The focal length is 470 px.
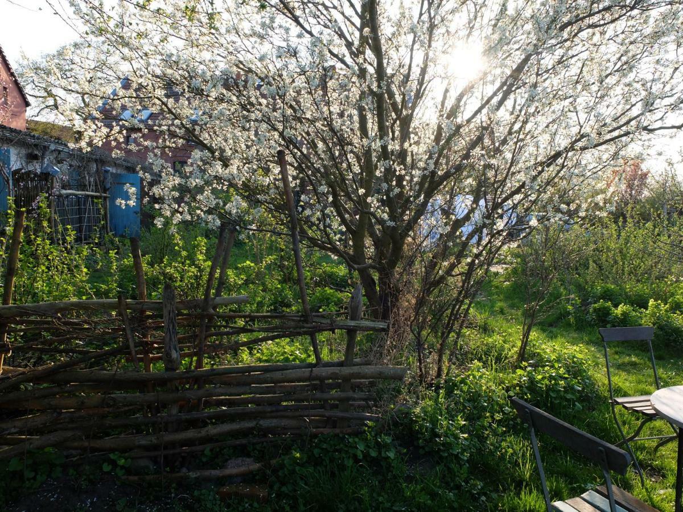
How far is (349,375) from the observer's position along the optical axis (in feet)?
10.6

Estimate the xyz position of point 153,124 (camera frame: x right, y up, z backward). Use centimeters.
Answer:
(-201, 140, -507)

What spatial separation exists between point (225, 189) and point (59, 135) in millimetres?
12148

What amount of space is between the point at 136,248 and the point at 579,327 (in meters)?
6.57

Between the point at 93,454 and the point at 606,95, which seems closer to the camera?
the point at 93,454

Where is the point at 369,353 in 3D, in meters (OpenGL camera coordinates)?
(0.25, -0.88, -4.29)

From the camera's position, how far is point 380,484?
9.87ft

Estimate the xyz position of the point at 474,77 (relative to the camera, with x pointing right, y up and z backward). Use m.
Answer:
(1.26, 1.69, -4.48)

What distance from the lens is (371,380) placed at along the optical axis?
3652mm

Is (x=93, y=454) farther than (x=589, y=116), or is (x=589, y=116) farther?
(x=589, y=116)

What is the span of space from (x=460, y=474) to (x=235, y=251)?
29.9 feet

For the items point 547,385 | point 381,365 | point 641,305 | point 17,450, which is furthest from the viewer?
point 641,305

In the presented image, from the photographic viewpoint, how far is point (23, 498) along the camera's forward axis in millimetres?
2646

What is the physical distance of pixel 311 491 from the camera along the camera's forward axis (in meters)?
2.81

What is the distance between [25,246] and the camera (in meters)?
5.96

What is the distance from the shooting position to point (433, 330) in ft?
15.4

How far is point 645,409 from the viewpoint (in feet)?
11.8

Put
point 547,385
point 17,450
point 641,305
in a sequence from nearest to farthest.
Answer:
point 17,450 < point 547,385 < point 641,305

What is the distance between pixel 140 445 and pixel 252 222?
10.6 feet

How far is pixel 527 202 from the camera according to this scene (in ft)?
15.0

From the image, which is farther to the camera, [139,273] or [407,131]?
[407,131]

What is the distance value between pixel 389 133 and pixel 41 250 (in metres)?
4.08

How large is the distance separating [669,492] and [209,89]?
15.4 feet
